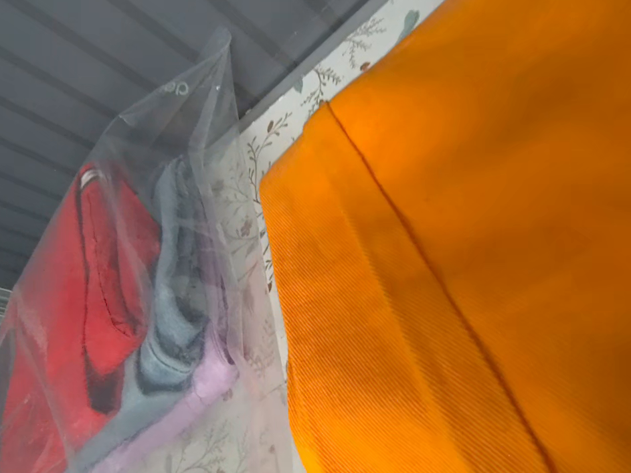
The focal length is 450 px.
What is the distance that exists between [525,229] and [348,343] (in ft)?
0.26

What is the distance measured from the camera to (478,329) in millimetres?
163

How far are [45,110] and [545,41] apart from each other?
0.46 metres

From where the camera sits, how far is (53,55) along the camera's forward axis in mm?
413

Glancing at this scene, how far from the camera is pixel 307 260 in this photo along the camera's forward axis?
22.9cm

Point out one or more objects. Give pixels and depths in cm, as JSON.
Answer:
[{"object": "orange trousers", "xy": [623, 231], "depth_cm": 14.6}]

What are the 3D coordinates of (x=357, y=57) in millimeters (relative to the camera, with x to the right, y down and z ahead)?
(32, -134, 387)

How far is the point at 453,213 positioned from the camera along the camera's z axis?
186 mm

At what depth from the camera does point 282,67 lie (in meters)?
0.45

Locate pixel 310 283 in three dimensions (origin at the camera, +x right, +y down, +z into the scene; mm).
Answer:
(-4, 22, 221)

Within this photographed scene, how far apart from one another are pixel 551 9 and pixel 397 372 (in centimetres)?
14.3

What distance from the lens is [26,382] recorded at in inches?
15.38

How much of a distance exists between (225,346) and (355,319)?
17.3cm

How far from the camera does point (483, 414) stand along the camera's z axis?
0.15 m

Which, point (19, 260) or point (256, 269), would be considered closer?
point (256, 269)

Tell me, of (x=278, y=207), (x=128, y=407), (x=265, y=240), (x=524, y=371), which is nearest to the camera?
(x=524, y=371)

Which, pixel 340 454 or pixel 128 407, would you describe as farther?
pixel 128 407

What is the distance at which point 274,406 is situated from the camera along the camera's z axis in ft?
1.03
